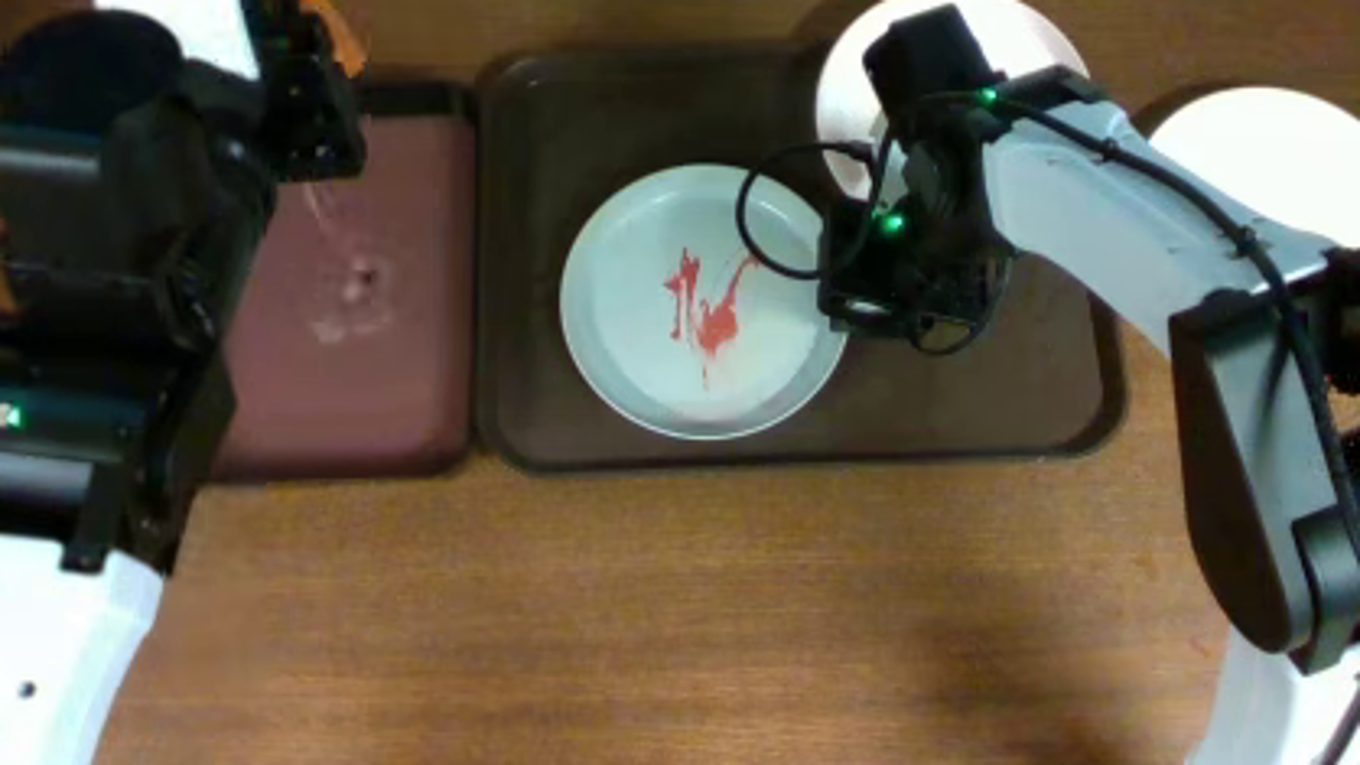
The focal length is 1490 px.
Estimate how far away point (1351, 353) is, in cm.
53.9
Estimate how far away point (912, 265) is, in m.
0.81
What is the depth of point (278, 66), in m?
0.57
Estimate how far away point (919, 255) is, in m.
0.80
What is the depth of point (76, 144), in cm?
44.2
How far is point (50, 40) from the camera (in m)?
0.48
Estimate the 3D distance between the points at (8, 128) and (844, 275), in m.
0.49
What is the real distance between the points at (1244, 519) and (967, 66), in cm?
32.2
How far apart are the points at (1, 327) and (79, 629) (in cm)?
11.5
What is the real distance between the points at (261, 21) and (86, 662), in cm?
25.5
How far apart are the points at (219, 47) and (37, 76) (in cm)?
11.7
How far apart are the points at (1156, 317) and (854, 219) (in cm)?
29.6
